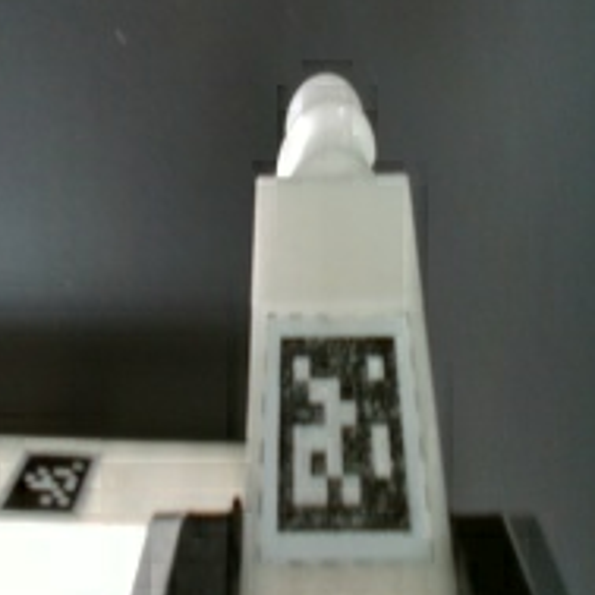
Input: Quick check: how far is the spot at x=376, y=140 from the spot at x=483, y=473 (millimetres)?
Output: 79
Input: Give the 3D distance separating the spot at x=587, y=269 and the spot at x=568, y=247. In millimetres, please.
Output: 9
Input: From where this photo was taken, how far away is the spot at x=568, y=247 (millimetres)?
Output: 169
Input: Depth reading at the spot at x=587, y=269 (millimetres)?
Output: 171
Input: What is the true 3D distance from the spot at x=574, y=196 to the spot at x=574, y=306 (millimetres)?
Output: 22
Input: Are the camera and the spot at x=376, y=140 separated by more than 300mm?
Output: no
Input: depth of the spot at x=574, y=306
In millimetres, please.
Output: 173
